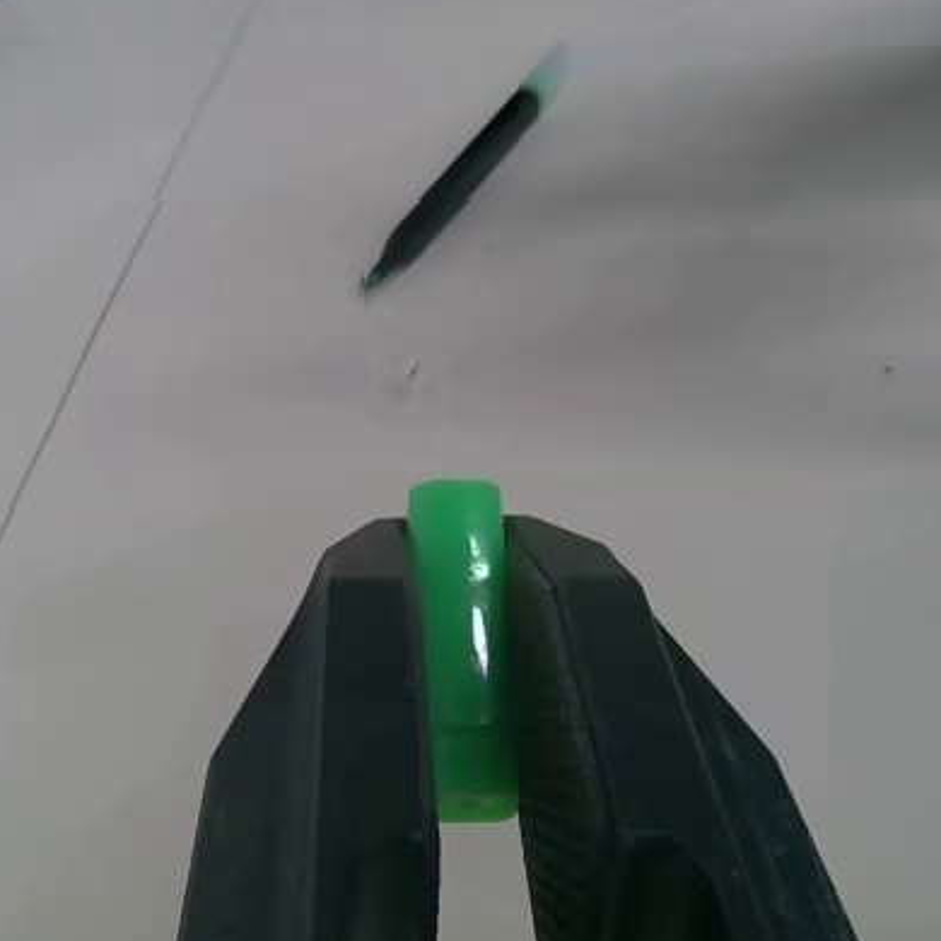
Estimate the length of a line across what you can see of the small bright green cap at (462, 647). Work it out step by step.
Real span ≈ 3.2 cm
Edge pixels: (453, 482), (472, 822)
Span in pixels = √((472 - 453)² + (822 - 482)²) = 341 px
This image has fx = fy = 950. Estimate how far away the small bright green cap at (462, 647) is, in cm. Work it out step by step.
Distance = focal length × real span / span in pixels = 950 × 3.2 / 341 = 8.9 cm
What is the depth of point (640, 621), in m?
0.074
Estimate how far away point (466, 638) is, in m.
0.087
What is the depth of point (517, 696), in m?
0.083
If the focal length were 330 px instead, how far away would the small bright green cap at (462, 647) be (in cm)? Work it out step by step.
Distance = focal length × real span / span in pixels = 330 × 3.2 / 341 = 3.1 cm
